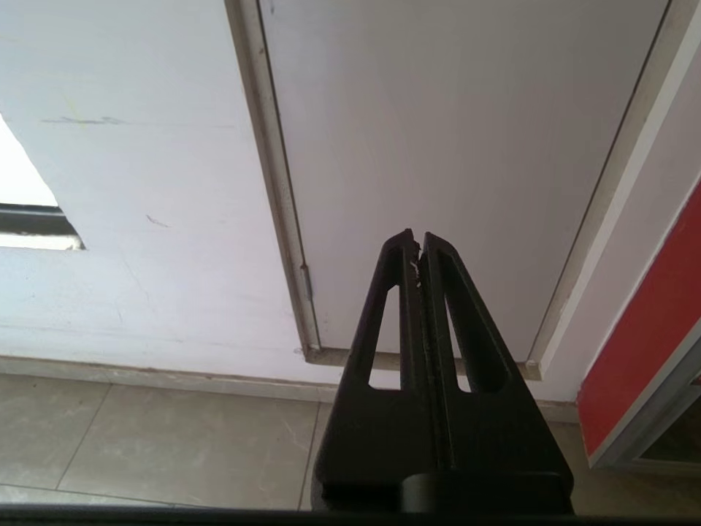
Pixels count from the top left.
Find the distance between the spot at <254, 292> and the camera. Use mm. Looks like 1000 mm.
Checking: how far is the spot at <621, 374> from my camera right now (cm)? I'd say 85.6 cm.
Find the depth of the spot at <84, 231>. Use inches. Roughly 36.5 in.
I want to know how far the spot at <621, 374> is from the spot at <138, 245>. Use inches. The distance is about 37.4 in.
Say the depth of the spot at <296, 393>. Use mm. 1255 mm or so.
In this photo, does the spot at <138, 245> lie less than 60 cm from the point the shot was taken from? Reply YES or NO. NO
